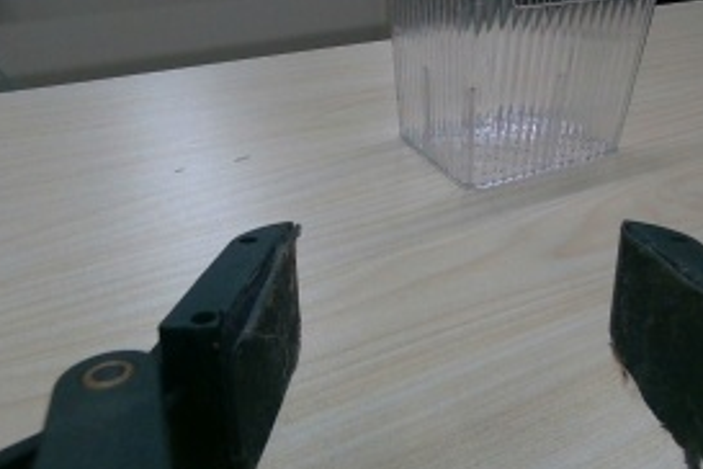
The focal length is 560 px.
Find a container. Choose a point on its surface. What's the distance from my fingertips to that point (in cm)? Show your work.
Where the fingertips would meet: pixel (459, 256), depth: about 11.4 cm
Container: pixel (531, 24), depth: about 23.5 cm
Forward = object depth - fingertip depth = 23.5 - 11.4 = 12.1 cm
Right of the fingertips: about 4.1 cm
Down from the fingertips: about -8.9 cm
Straight-line distance = sqrt(forward^2 + right^2 + down^2) = sqrt(12.1^2 + 4.1^2 + (-8.9)^2) = 15.6 cm
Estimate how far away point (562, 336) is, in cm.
18.7
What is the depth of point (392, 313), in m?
0.197
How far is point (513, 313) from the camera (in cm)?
19.7
